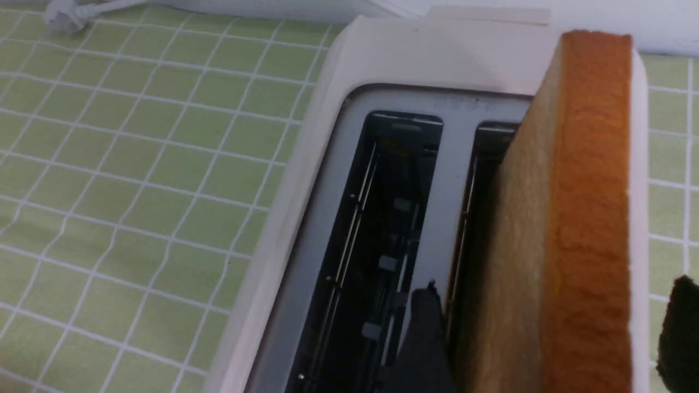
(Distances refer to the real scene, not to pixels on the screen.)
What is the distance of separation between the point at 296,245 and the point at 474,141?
0.079m

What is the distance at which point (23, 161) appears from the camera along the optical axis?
44.6 centimetres

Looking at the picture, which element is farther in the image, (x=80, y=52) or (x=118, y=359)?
(x=80, y=52)

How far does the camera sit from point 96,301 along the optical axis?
14.46 inches

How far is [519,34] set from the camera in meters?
0.209

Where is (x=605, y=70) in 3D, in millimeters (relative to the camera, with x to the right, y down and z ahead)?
(47, -26, 95)

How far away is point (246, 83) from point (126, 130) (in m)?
0.114

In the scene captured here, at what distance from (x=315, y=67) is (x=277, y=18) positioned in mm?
76

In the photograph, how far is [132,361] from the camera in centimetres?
34.0

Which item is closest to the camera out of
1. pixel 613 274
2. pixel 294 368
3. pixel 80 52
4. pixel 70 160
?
pixel 613 274

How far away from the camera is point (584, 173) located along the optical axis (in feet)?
0.285

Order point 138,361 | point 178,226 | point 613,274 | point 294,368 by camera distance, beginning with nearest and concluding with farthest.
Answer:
point 613,274, point 294,368, point 138,361, point 178,226

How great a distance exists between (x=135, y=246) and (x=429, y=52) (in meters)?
0.283

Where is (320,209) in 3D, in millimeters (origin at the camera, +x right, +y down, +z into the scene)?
(-15, 2, 184)

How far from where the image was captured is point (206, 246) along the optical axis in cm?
37.5

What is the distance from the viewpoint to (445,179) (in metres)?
0.185

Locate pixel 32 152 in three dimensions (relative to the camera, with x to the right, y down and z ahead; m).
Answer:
(-0.297, -0.048, 0.450)

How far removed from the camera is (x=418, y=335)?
0.092 meters

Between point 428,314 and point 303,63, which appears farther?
point 303,63

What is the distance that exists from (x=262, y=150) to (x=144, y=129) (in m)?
0.116

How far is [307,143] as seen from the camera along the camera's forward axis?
201 millimetres

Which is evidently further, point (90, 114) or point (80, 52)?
point (80, 52)

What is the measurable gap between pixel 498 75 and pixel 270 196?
0.230 meters
